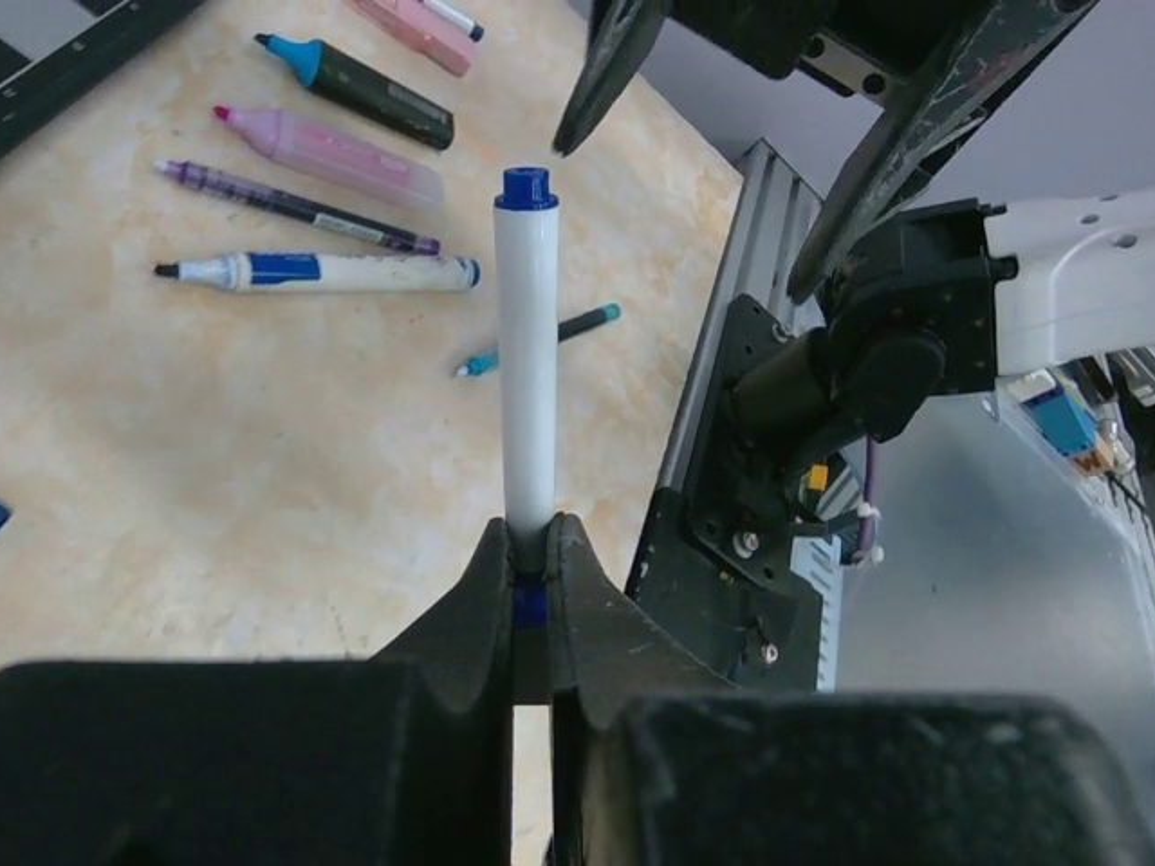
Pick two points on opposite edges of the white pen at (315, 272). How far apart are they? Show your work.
True size ≈ 13.5 cm
Opposite edges: (154, 272), (479, 272)
Size in the image = 479 − 154 = 325 px
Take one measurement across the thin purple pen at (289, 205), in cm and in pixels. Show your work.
True size ≈ 11.7 cm
Opposite edges: (156, 163), (437, 253)
Size in the image = √((437 − 156)² + (253 − 163)²) = 295 px
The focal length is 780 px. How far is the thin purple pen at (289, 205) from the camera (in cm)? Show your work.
Depth = focal length × true size ÷ size in the image = 780 × 11.7 ÷ 295 = 30.9 cm
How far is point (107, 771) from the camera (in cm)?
3.1
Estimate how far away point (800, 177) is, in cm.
65.7
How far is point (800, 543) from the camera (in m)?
0.43
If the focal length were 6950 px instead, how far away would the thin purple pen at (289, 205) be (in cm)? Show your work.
Depth = focal length × true size ÷ size in the image = 6950 × 11.7 ÷ 295 = 275.6 cm
